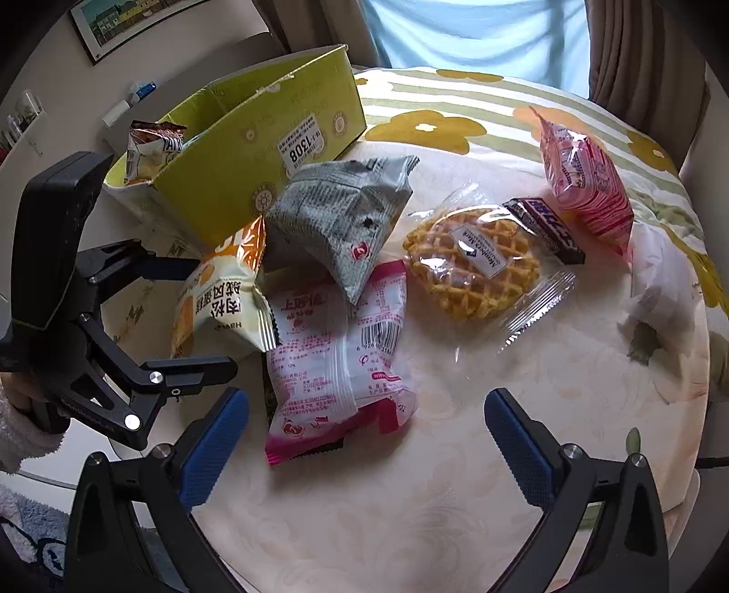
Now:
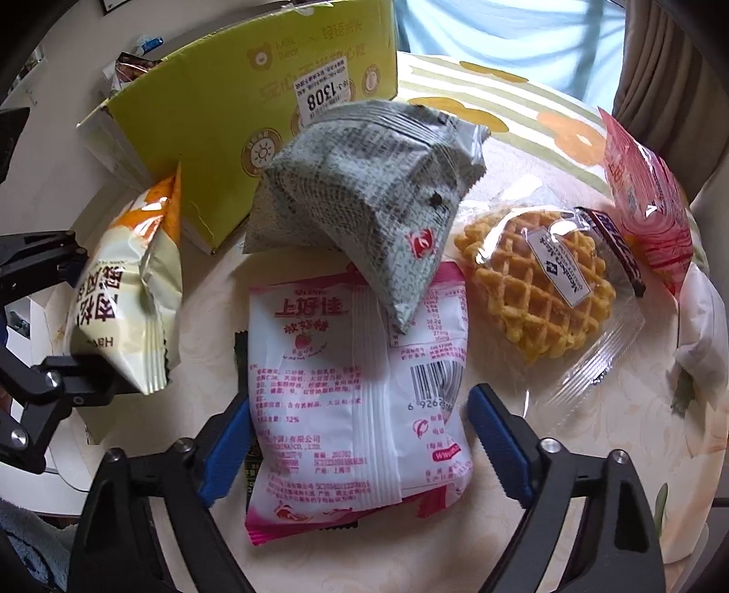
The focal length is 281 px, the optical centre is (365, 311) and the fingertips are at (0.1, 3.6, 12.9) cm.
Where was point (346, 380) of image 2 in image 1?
[323, 339]
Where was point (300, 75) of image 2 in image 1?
[281, 138]
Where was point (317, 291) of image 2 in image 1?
[306, 292]
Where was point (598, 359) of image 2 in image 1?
[524, 316]
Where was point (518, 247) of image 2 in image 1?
[444, 242]
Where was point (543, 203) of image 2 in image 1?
[477, 203]
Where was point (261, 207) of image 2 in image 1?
[267, 240]
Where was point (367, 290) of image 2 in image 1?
[338, 283]
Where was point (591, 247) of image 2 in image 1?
[513, 230]
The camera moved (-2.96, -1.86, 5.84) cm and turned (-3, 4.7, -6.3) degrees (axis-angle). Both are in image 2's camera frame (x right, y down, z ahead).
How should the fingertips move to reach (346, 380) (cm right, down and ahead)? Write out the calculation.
Match in image 1: (323, 339)
Lens distortion: small
With the camera's turn undone = (323, 339) rotated by (3, -4.7, 6.3) degrees = (297, 318)
Parallax in y = 318 − 380 = -62 px
Pixels from centre = 318 − 311 = 7 px
Depth = (focal length × move down − pixels from centre × move ahead) / parallax = (281 × (-1.86) − 7 × 5.84) / (-62) = (-522.66 − 40.88) / (-62) = -563.54 / (-62) = 9.1 cm
Right of the camera = (x − centre x) × depth / focal length = (346 − 365) × 9.1 / 281 = -0.6 cm
Down from the camera = (y − centre y) × depth / focal length = (380 − 311) × 9.1 / 281 = 2.2 cm
From the fingertips = (right, down, depth) − fingertips = (-0.6, 2.2, 9.1) − (0.1, 3.6, 12.9) = (-0.7, -1.4, -3.8) cm
Between the fingers? no
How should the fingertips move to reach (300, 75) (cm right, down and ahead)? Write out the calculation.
Match in image 1: (281, 138)
Lens distortion: too large to triangulate
Depth by eye ≈ 11.9 cm
Right of the camera ≈ -3.9 cm
Down from the camera ≈ -14.1 cm
From the fingertips = (right, down, depth) − fingertips = (-3.9, -14.1, 11.9) − (0.1, 3.6, 12.9) = (-4.0, -17.7, -1.0) cm
Between the fingers? no
